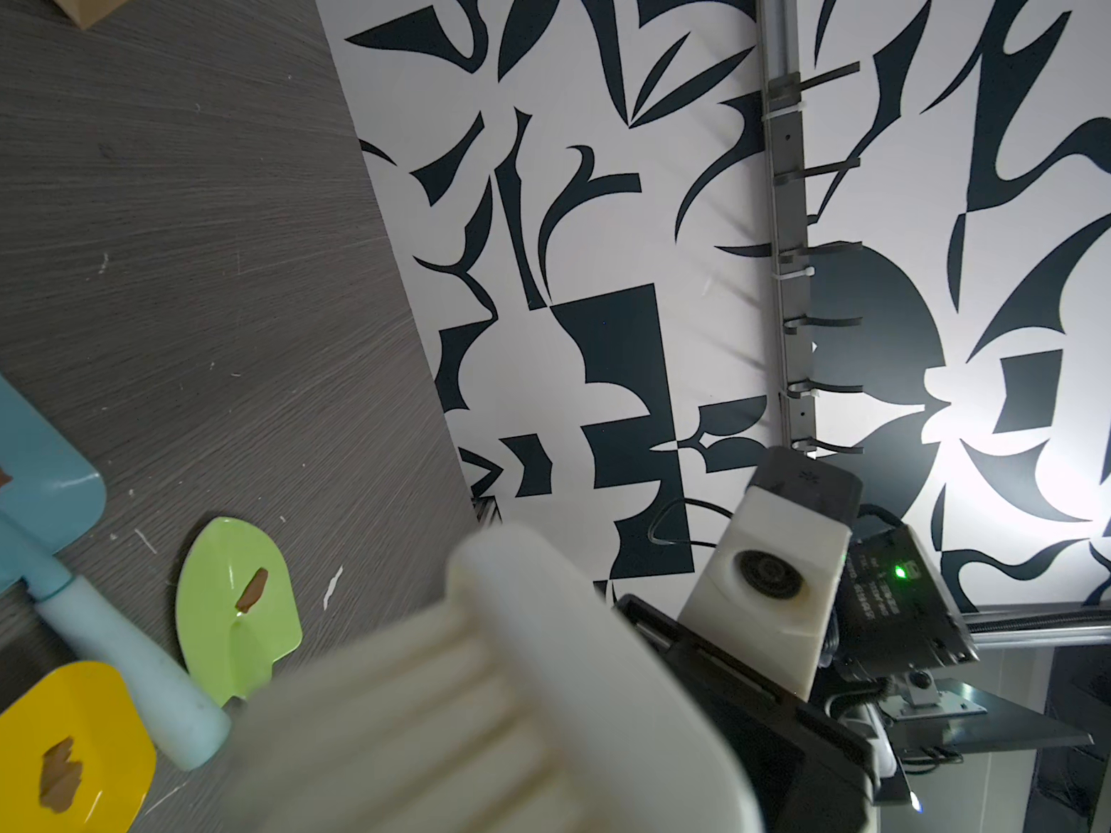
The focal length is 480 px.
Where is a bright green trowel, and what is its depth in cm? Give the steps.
Location: (236, 602)
Endpoints: (176, 621), (292, 594)
Size in pixels = √((292 − 176)² + (621 − 594)²) = 119 px
True size ≈ 7.1 cm
Depth = focal length × true size / size in pixels = 480 × 7.1 / 119 = 28.6 cm
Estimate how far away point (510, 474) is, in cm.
72.1
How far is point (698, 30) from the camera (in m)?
0.49
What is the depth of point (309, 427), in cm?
37.8
